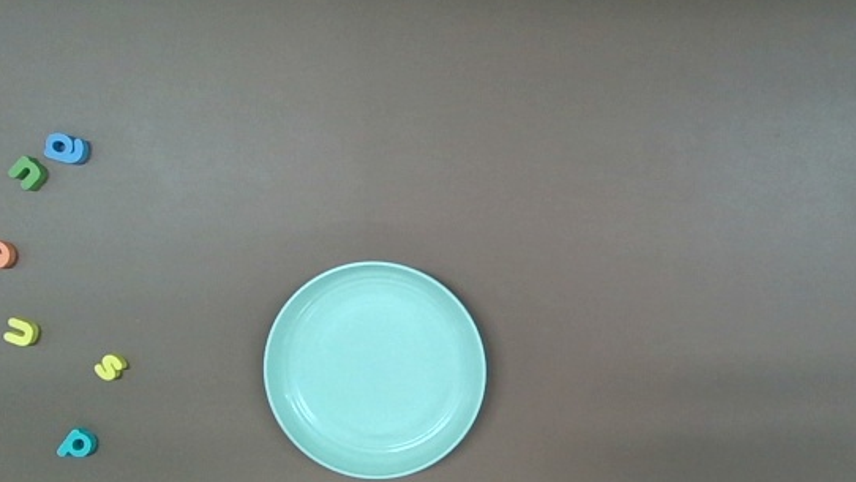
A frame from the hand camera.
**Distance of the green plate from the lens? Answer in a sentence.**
The range from the camera to the green plate is 569 millimetres.

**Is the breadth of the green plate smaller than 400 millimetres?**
Yes

